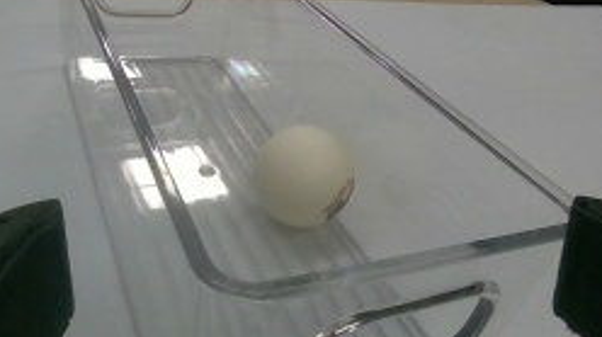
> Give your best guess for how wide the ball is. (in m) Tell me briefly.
Looks like 0.04 meters.
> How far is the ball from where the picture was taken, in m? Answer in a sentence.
It's about 0.20 meters away.
